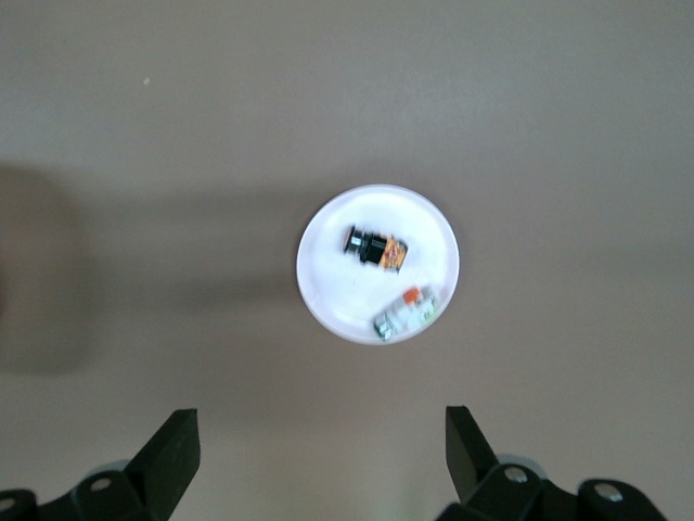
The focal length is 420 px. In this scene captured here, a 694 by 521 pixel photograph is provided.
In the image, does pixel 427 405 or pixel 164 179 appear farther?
pixel 427 405

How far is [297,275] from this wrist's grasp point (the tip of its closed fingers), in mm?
340

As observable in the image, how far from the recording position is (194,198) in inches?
18.67

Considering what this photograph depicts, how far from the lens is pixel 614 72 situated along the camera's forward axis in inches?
17.56

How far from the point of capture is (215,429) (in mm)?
550

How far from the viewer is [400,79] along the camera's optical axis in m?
0.45

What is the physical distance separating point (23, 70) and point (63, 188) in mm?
125

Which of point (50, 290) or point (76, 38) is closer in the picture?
point (76, 38)

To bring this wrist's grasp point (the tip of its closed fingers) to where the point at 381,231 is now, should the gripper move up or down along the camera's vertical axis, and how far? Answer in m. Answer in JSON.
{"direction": "up", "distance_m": 0.095}

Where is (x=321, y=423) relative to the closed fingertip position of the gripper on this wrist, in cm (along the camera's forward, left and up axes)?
(38.6, 2.6, -15.2)

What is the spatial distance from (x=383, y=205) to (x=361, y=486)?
1.272 feet

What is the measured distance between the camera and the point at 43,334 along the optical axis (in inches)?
20.25

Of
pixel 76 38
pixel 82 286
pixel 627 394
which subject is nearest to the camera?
pixel 76 38

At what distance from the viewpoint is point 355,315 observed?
507 mm

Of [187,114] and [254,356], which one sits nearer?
[187,114]

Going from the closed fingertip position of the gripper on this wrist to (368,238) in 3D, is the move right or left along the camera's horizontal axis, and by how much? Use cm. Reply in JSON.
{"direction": "right", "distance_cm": 3.2}

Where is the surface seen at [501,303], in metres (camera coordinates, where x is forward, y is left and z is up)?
(0.510, -0.185, -0.050)

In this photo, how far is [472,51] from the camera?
1.441 feet

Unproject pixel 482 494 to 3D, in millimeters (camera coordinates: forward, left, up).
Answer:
(98, -31, -54)

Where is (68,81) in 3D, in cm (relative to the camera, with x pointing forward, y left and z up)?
(44.2, 29.9, 19.2)

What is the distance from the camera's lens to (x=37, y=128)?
0.45m

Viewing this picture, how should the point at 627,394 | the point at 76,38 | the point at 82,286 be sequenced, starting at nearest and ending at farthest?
the point at 76,38
the point at 82,286
the point at 627,394

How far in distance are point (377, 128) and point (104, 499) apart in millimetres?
423

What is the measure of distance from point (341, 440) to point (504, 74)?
0.48 meters

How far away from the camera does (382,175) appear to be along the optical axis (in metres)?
0.47

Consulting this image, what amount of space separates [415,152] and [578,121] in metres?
0.18

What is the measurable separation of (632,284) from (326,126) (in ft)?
1.35
